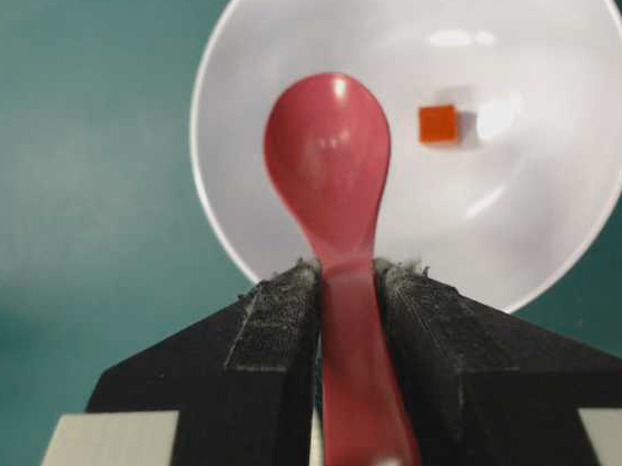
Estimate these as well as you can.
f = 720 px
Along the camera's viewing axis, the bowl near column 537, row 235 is 24 centimeters out.
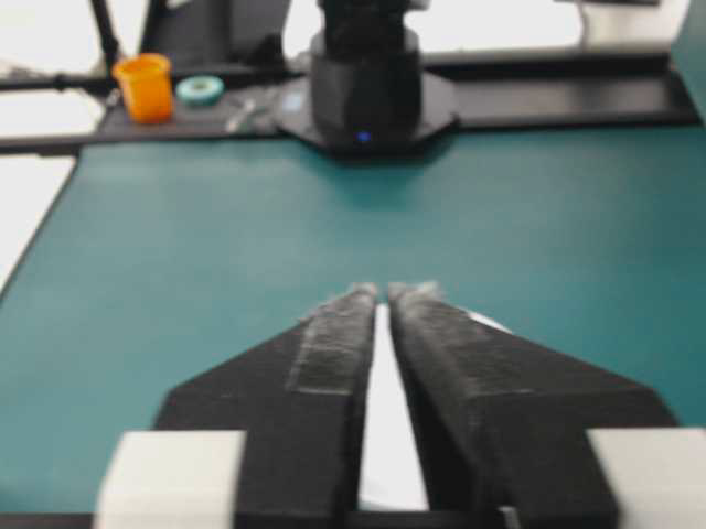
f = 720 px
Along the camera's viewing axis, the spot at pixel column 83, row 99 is 89 centimeters out.
